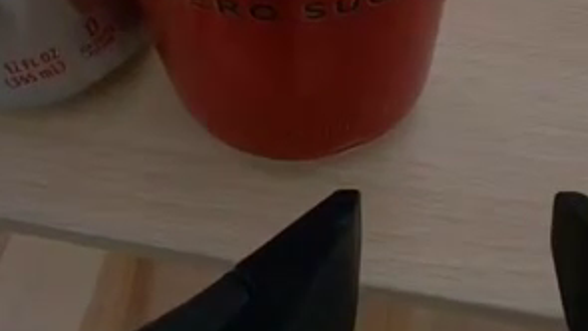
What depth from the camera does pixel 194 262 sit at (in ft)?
0.526

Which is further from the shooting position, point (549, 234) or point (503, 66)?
point (503, 66)

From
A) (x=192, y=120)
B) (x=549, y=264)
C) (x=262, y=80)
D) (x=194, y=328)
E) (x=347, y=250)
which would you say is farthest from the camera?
(x=192, y=120)

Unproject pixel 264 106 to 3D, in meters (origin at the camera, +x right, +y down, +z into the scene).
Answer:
(-0.006, -0.012, 0.135)

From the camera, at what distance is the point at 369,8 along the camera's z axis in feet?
0.351

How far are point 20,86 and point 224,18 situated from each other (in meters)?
0.061

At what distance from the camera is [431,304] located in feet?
0.494

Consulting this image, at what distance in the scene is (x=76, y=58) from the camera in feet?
0.496

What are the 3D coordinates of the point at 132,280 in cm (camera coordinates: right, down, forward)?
(-6.9, 4.9, 30.2)

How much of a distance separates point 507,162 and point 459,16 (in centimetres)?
4.8

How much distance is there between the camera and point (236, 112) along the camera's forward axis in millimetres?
141

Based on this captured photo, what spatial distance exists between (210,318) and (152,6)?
2.78 inches

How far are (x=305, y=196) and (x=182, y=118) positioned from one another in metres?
0.038

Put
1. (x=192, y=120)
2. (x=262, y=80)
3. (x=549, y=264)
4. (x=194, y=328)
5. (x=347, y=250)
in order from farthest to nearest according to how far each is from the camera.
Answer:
1. (x=192, y=120)
2. (x=549, y=264)
3. (x=262, y=80)
4. (x=347, y=250)
5. (x=194, y=328)

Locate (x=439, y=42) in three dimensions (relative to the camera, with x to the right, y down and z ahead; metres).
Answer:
(0.041, -0.034, 0.176)

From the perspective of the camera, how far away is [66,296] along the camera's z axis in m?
0.302

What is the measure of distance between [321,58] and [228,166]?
0.178ft

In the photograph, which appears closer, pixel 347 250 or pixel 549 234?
pixel 347 250

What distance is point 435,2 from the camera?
0.405ft

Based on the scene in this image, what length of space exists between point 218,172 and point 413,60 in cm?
5.7

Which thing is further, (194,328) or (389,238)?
(389,238)

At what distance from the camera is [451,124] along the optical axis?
0.165m

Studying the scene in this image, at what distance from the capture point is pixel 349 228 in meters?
0.091
